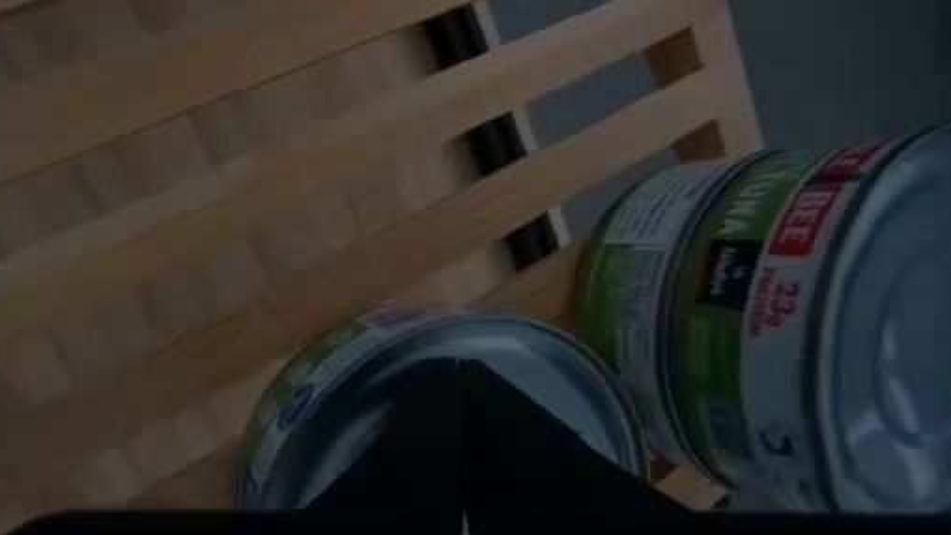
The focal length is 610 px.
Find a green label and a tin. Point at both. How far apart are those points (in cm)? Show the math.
Green label: at (725, 249), depth: about 12.4 cm
Tin: at (331, 386), depth: about 10.9 cm
Offset in the image plane: about 8.3 cm
Depth offset = 12.4 - 10.9 = 1.5 cm
Distance = sqrt(offset in the image plane^2 + depth offset^2) = sqrt(8.3^2 + 1.5^2) = 8.4 cm
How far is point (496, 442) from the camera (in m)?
0.07
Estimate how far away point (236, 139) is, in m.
0.29
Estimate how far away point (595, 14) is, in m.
0.16
